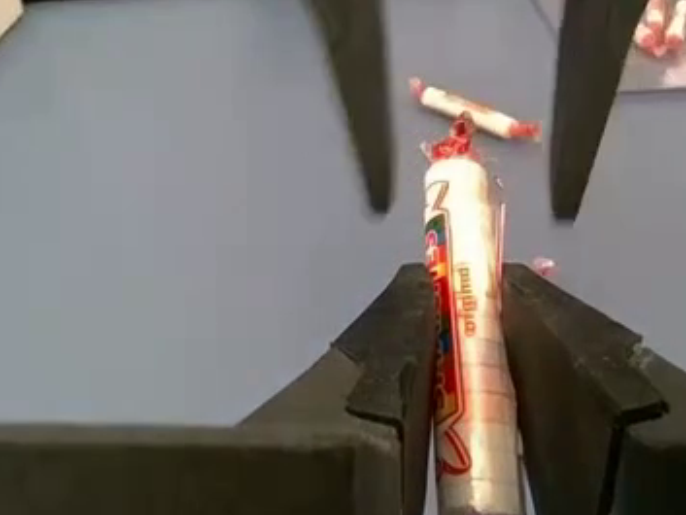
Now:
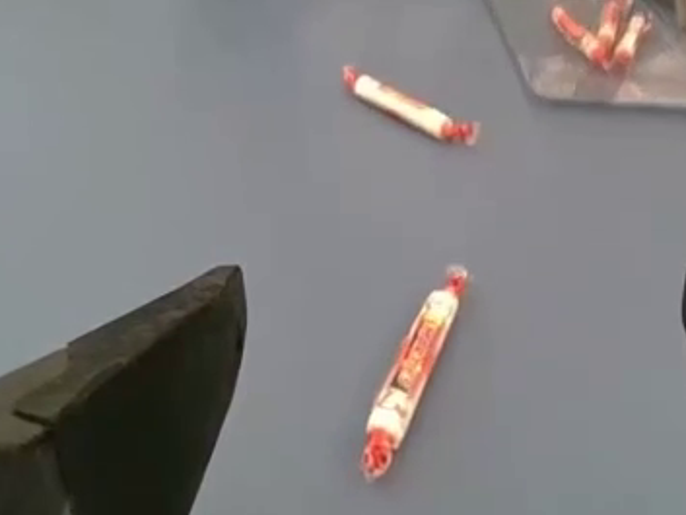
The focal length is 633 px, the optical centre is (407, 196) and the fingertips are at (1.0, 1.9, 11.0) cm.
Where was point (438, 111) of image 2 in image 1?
[503, 114]
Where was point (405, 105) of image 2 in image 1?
[471, 111]
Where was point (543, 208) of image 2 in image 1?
[614, 196]
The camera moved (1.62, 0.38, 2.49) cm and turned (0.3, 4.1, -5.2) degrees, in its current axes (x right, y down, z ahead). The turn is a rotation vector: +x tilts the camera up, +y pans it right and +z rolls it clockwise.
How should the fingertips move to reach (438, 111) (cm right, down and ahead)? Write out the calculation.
Same point in image 1: (503, 114)
Lens distortion: small
Without the rotation = (503, 114) rotated by (-0.3, -4.1, 5.2) degrees = (464, 125)
Parallax in x = 464 - 438 = 26 px
Pixels from centre = 464 - 407 = 57 px
Depth = (focal length · move right - pixels from centre · move ahead) / parallax = (633 · 1.62 - 57 · 2.49) / 26 = (1025.46 - 141.93) / 26 = 883.53 / 26 = 34.0 cm
Right of the camera = (x - centre x) · depth / focal length = (438 - 407) · 34.0 / 633 = 1.7 cm
Down from the camera = (y - centre y) · depth / focal length = (111 - 196) · 34.0 / 633 = -4.6 cm
From the fingertips = (right, down, depth) - fingertips = (1.7, -4.6, 34.0) - (1.0, 1.9, 11.0) = (0.7, -6.5, 23.0) cm
Between the fingers? no
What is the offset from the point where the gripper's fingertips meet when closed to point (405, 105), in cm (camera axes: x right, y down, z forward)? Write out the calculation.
Same point in image 1: (471, 111)
Lens distortion: small
Without the rotation = (471, 111) rotated by (-0.3, -4.1, 5.2) degrees = (433, 119)
Parallax in x = 433 - 405 = 28 px
Pixels from centre = 433 - 407 = 26 px
Depth = (focal length · move right - pixels from centre · move ahead) / parallax = (633 · 1.62 - 26 · 2.49) / 28 = (1025.46 - 64.74) / 28 = 960.72 / 28 = 34.3 cm
Right of the camera = (x - centre x) · depth / focal length = (405 - 407) · 34.3 / 633 = -0.1 cm
Down from the camera = (y - centre y) · depth / focal length = (105 - 196) · 34.3 / 633 = -4.9 cm
From the fingertips = (right, down, depth) - fingertips = (-0.1, -4.9, 34.3) - (1.0, 1.9, 11.0) = (-1.1, -6.8, 23.3) cm
Between the fingers? no
